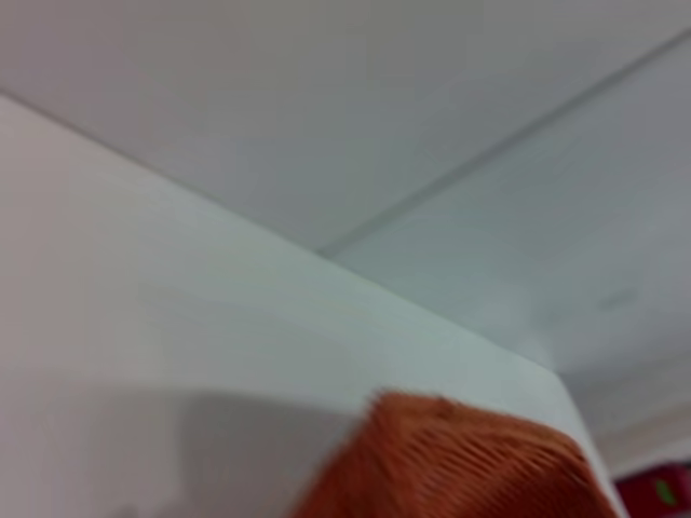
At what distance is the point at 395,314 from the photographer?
1.820 ft

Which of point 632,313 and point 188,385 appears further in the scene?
point 632,313

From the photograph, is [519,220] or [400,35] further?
[519,220]

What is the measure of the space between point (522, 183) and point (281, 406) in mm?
230

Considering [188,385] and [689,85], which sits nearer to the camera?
[188,385]

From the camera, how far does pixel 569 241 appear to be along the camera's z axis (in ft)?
1.794

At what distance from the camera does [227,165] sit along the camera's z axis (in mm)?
379

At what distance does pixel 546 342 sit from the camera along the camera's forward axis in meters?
0.750

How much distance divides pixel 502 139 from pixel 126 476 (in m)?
0.289

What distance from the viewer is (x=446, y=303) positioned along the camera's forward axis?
2.001 ft

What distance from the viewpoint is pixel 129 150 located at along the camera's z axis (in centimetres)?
35.2

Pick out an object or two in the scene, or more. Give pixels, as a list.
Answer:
- orange basket [464, 459]

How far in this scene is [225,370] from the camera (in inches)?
13.18

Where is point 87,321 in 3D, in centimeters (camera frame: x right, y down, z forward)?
(-10.5, 2.5, 27.8)

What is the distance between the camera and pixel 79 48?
29.3cm

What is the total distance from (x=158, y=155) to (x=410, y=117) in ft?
0.468

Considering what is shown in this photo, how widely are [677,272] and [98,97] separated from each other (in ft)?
1.834

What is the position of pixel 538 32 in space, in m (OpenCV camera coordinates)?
(0.102, -0.118, 0.340)
